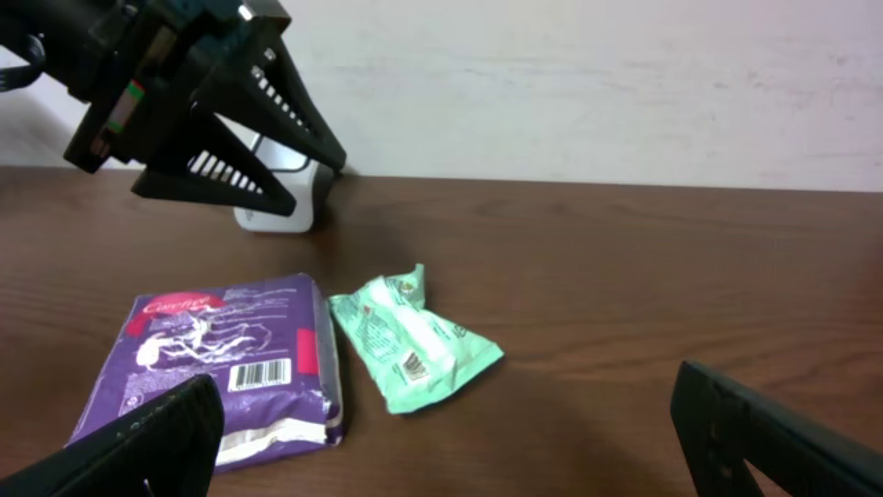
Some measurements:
lateral correction for the white label seen at (268, 373) = 0.093 m left.
lateral correction for the green packet seen at (424, 354) = 0.010 m left.
the purple pack seen at (246, 333) left-right relation to gripper = Left.
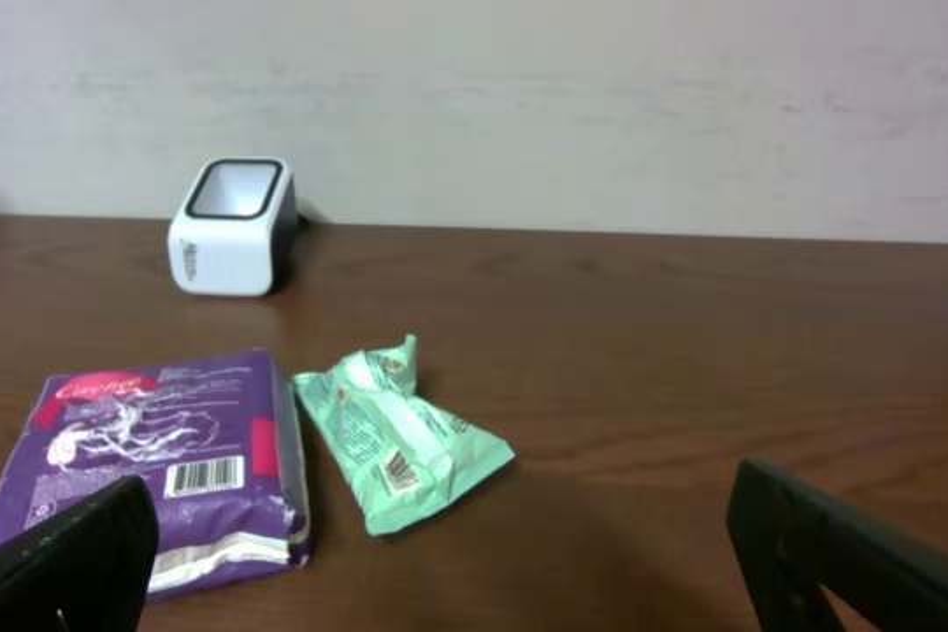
lateral correction for the purple pack seen at (186, 423) = 0.115 m left.
lateral correction for the green packet seen at (413, 455) = 0.009 m left.
the white label seen at (202, 476) left-right relation to gripper = Left.
